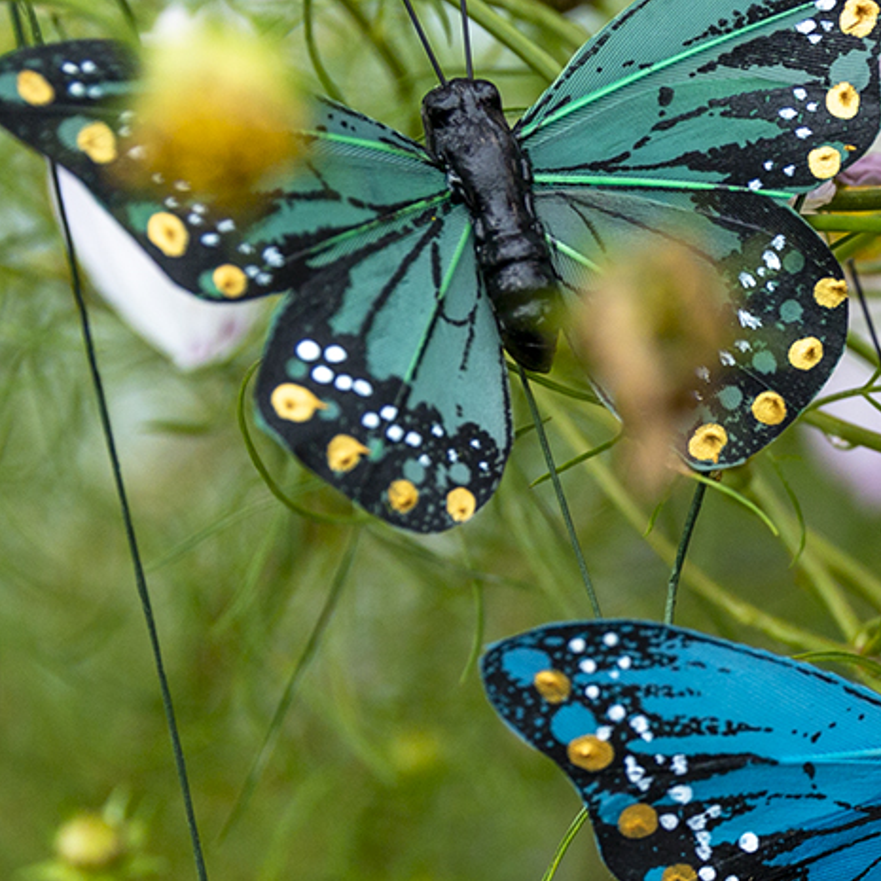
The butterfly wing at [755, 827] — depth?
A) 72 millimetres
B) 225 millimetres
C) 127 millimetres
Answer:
B
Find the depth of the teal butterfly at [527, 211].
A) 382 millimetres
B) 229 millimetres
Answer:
B
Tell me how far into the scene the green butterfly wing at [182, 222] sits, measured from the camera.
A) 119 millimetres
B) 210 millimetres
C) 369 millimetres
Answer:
B
